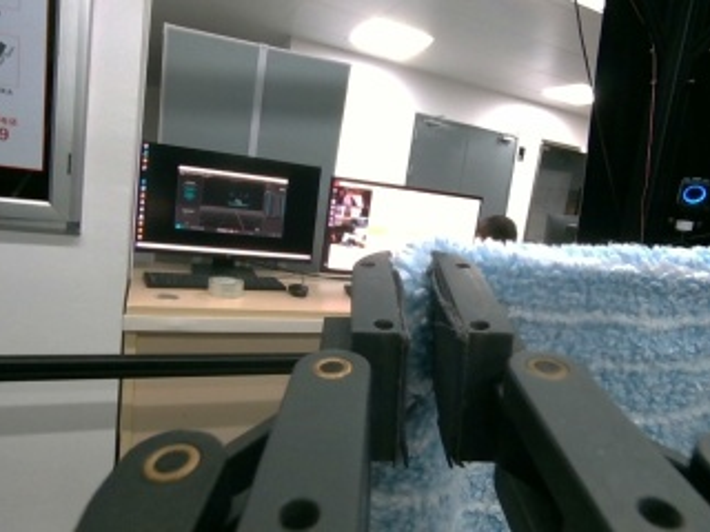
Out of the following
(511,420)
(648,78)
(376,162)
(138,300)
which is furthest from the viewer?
(376,162)

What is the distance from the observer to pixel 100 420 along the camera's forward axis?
47.26 inches

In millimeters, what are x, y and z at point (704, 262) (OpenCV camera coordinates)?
(89, -1, 120)

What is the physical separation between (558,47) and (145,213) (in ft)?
12.22

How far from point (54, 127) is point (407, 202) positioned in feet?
3.75

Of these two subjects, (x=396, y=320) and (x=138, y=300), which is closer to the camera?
(x=396, y=320)

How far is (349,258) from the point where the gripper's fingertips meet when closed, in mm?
1678

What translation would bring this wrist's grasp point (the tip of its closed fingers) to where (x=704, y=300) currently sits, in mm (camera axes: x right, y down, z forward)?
(76, 2, 6)

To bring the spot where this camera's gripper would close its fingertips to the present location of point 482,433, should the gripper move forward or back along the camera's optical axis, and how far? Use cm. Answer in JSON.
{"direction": "back", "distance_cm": 3.5}

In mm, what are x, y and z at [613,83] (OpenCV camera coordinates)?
(746, -528, 1367)

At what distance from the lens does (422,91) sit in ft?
14.64

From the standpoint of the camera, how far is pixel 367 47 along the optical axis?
396.5cm

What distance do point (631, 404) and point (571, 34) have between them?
4340 millimetres

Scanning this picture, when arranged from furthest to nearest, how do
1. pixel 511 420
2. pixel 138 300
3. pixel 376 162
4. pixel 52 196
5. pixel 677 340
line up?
pixel 376 162 > pixel 138 300 > pixel 52 196 > pixel 677 340 > pixel 511 420

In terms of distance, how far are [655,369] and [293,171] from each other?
5.389 ft

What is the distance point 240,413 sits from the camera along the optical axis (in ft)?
4.57

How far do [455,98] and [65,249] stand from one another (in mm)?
4190

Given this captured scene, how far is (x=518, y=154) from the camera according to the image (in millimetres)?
5109

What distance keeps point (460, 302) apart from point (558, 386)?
0.02 m

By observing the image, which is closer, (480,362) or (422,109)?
(480,362)

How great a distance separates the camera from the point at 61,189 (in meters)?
1.06

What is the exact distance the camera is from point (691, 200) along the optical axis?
1365 mm

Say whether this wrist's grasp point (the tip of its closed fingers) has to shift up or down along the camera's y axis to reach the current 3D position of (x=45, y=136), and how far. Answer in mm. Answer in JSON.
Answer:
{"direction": "up", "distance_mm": 288}

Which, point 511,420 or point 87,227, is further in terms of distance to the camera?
point 87,227

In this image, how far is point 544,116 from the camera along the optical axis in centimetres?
512.5

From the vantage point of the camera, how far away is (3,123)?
100.7cm

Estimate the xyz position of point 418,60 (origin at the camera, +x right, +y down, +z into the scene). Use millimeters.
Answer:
(568, -1838, 4278)
